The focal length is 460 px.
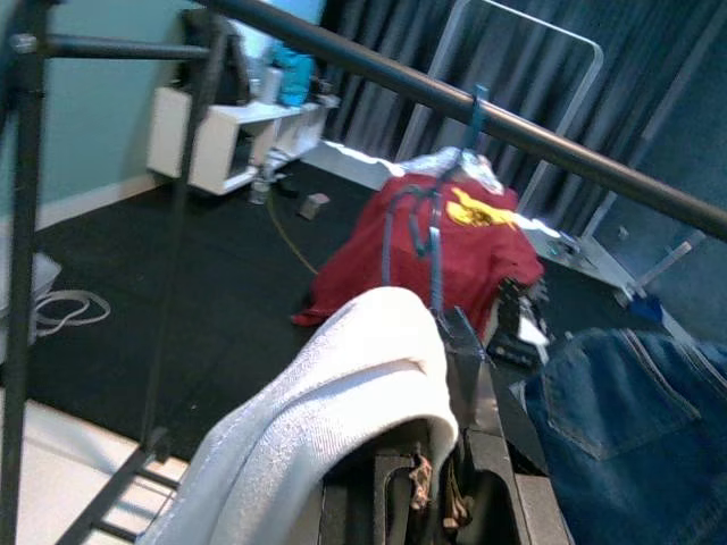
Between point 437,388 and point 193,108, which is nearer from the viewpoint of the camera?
point 437,388

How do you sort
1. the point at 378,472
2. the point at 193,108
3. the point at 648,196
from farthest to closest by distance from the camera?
the point at 193,108 > the point at 648,196 > the point at 378,472

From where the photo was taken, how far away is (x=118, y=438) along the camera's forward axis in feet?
3.308

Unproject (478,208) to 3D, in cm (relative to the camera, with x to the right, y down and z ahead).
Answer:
(41.3, -21.3, 165.8)

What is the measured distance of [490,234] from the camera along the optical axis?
1534mm

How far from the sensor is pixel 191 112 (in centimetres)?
74.6

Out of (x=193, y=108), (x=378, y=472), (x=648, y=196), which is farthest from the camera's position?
(x=193, y=108)

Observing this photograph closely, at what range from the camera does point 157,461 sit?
98.6 cm

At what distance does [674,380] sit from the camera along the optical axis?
0.383m

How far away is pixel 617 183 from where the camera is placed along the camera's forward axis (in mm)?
361

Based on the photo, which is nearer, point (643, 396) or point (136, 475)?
point (643, 396)

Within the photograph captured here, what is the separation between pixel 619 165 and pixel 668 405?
20.4 cm

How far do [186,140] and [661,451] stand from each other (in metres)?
0.766

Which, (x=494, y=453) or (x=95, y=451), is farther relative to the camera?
(x=95, y=451)

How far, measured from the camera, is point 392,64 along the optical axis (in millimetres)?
358

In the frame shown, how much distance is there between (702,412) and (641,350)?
0.063 meters

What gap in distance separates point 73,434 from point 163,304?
1.552 ft

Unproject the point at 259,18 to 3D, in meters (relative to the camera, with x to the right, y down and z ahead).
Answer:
(-0.080, -0.190, 0.349)

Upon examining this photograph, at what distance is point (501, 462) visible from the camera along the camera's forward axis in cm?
6.6

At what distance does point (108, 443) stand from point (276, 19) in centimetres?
98.9

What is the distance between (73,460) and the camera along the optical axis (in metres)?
0.937

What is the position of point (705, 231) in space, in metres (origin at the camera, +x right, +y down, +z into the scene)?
(0.266, -0.028, 0.356)
